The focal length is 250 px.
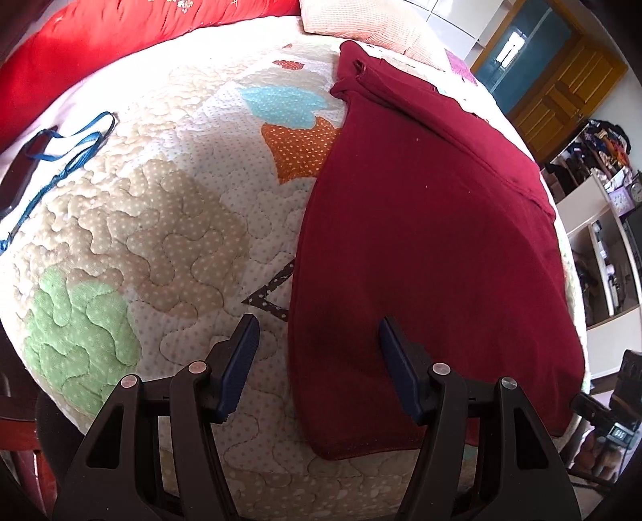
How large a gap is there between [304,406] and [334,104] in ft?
0.909

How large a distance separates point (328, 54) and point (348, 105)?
0.717ft

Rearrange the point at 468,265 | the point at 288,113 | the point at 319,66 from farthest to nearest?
the point at 319,66 → the point at 288,113 → the point at 468,265

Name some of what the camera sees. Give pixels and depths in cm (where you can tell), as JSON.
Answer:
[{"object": "red embroidered cushion", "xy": [101, 44]}, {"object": "dark red knitted garment", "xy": [422, 261], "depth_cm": 15.1}, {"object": "wooden door", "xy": [562, 88]}, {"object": "pale pink ribbed pillow", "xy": [362, 21]}, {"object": "blue strap", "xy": [75, 148]}]

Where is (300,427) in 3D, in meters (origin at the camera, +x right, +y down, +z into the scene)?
(-0.009, 0.084, 0.106)

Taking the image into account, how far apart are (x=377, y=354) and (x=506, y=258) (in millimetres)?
154

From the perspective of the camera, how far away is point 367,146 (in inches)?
7.40

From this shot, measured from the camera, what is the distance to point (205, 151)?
0.508ft

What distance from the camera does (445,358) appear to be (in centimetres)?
12.8

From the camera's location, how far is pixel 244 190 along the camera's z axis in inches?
5.89

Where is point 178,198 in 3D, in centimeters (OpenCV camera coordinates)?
(-8.7, -4.1, 13.4)

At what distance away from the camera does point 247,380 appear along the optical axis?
11.0cm

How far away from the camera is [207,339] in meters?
0.110

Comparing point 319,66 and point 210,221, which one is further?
point 319,66

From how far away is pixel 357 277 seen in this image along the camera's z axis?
134 mm

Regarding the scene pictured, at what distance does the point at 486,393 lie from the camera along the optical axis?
0.206 ft

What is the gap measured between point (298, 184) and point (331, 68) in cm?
27.1

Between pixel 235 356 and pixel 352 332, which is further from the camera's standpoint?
pixel 352 332
